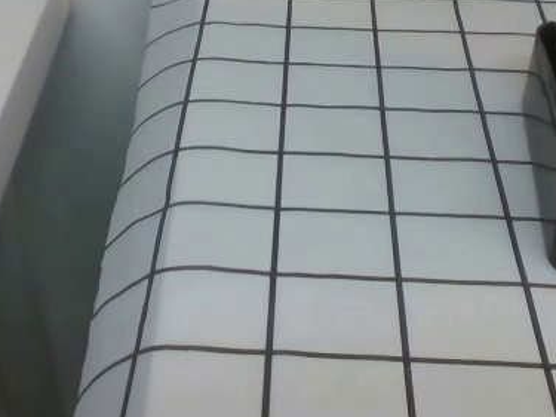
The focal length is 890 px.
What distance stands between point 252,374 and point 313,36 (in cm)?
25.5

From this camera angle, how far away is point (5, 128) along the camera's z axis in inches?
17.83

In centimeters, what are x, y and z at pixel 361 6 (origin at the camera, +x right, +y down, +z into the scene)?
(5.1, -12.5, 55.4)

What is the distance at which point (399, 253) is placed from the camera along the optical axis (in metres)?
0.382

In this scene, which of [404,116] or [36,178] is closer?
[404,116]

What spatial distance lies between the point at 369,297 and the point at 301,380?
2.00 inches

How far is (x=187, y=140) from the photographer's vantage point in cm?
44.3

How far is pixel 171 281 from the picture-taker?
0.369 m

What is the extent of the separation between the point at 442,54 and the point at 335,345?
22.9 centimetres

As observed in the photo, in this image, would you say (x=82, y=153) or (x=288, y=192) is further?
(x=82, y=153)

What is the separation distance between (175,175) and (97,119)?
0.937 ft

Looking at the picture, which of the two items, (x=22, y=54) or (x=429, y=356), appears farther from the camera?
(x=22, y=54)

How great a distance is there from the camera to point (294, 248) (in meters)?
0.383

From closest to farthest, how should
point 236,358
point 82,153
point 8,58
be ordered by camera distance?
1. point 236,358
2. point 8,58
3. point 82,153

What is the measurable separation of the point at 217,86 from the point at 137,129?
5.0cm

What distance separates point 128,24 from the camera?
25.11 inches

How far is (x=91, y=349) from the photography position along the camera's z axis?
1.175ft

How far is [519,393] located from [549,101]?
0.498ft

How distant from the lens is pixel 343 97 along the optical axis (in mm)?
474

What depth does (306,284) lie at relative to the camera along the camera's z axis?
0.367 metres

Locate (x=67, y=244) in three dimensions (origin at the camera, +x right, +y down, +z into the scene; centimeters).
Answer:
(-18.0, 3.0, 76.7)

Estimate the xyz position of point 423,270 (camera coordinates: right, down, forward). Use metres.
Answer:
(0.061, 0.026, 0.374)

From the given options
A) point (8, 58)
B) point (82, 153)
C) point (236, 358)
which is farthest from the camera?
point (82, 153)
